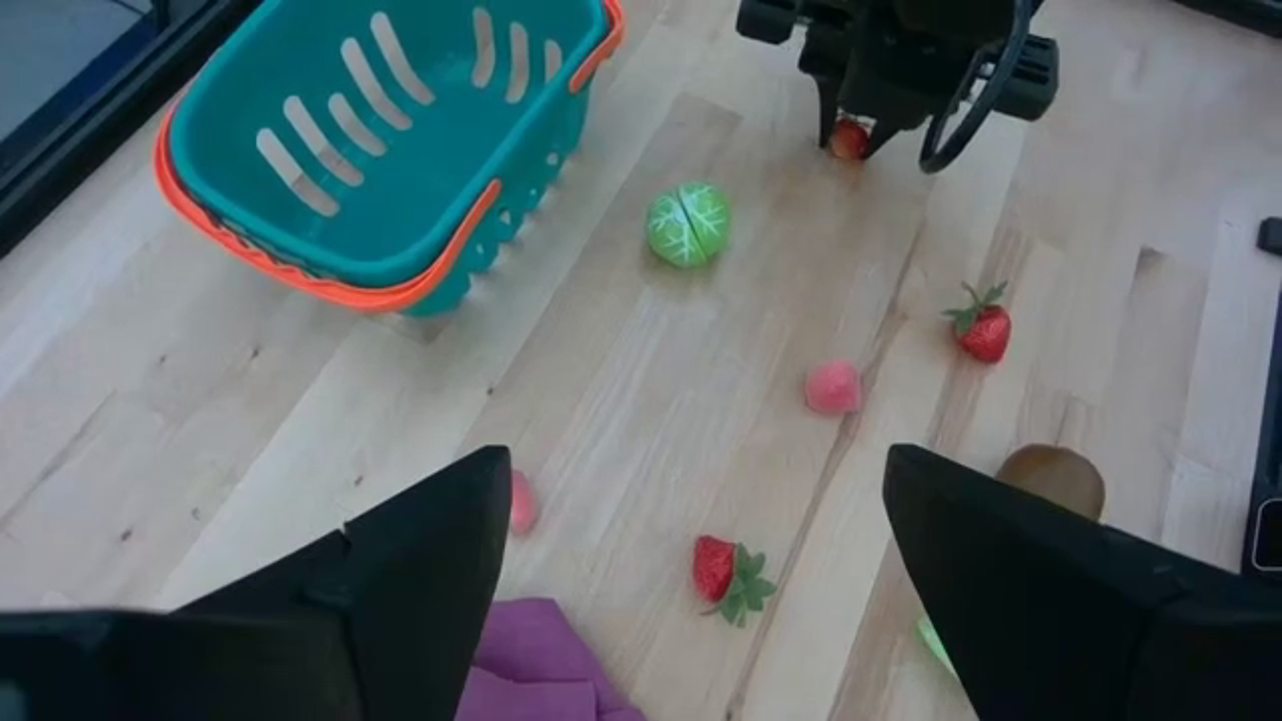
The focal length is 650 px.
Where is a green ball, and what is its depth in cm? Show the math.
Location: (688, 223)
Endpoints: (689, 183), (689, 267)
Span in pixels = 267 - 183 = 84 px
Actual span ≈ 5.0 cm
Distance from the camera = focal length · actual span / span in pixels = 650 · 5.0 / 84 = 38.7 cm
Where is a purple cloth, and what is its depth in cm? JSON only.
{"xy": [535, 679], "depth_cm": 30.2}
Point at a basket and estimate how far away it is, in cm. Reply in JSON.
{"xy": [371, 131], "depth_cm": 42.6}
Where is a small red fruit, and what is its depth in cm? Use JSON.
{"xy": [982, 321], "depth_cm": 37.8}
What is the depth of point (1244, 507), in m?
0.369
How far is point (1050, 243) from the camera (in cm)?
43.0
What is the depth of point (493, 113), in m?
0.446
